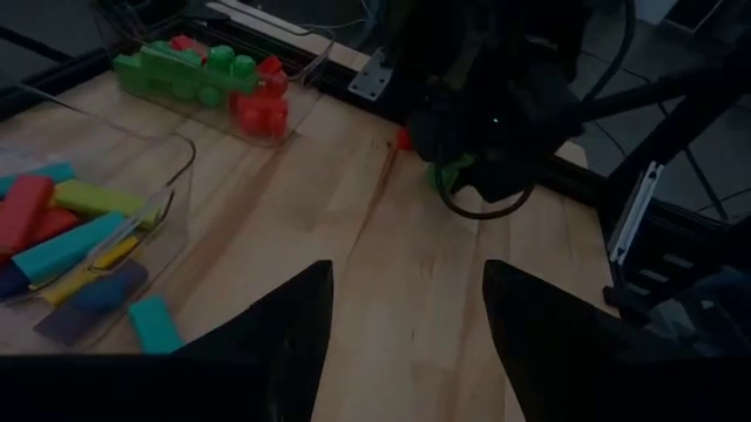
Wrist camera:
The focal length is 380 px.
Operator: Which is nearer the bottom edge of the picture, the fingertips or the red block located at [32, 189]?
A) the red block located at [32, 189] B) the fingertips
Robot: B
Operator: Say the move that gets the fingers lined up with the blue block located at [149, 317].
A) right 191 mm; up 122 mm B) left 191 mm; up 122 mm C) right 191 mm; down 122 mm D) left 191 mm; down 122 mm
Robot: D
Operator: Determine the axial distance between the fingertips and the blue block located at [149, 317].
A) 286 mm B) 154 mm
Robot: B
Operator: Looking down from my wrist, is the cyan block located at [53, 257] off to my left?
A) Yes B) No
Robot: A
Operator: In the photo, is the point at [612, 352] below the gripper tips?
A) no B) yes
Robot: B
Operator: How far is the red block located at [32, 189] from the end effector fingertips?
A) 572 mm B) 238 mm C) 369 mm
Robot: C
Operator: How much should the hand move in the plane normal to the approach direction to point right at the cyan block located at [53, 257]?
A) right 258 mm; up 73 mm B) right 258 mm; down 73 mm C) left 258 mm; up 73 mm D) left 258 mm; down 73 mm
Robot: D
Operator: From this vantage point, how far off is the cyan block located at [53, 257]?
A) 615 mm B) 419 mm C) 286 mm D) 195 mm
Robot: C
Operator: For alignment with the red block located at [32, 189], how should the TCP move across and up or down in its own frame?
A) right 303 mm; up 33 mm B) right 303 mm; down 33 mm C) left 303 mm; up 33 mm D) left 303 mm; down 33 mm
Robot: D
